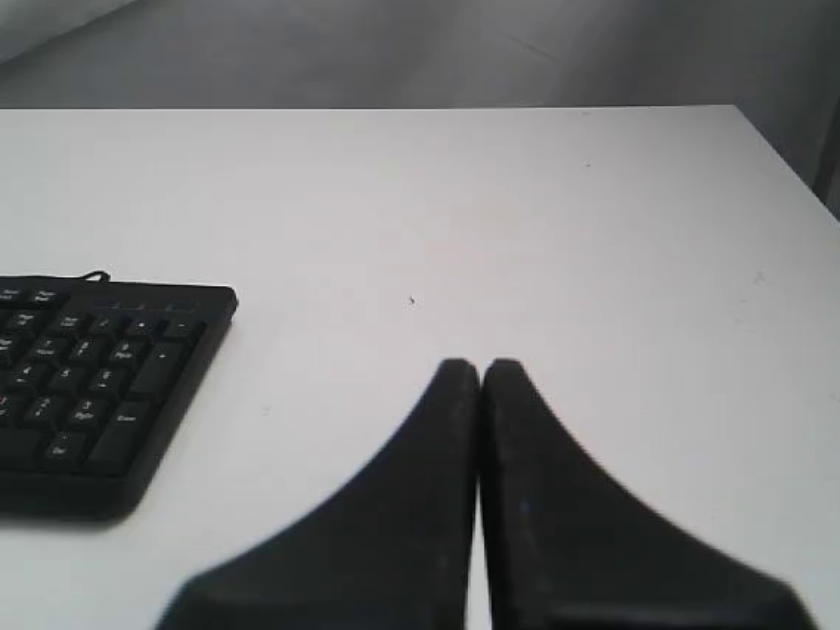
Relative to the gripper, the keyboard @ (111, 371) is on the left.
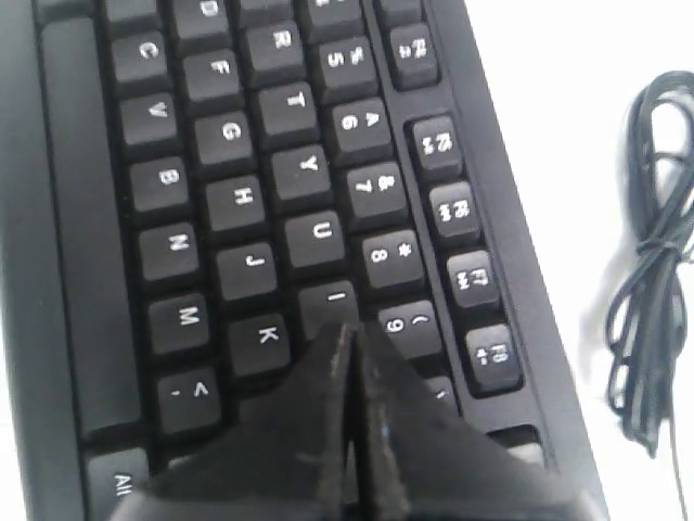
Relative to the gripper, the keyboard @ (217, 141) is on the left.
